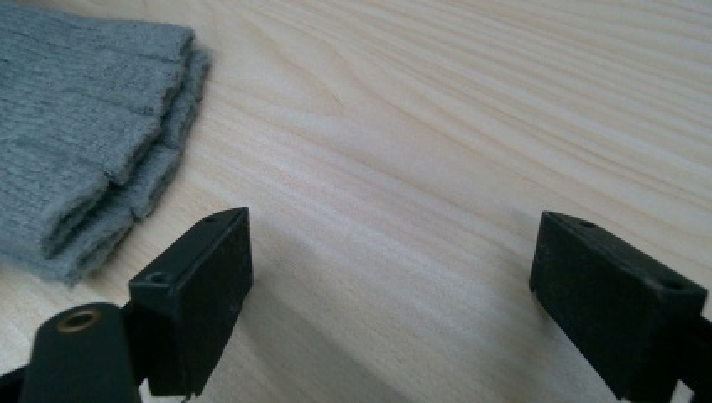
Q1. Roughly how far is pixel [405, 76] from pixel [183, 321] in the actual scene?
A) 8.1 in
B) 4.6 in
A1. B

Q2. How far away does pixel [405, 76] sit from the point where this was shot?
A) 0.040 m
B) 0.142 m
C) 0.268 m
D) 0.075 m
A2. B

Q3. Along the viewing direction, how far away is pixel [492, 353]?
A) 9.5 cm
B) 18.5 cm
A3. A

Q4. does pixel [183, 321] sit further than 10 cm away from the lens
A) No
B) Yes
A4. A

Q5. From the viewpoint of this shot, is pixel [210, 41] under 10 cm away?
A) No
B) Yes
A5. A

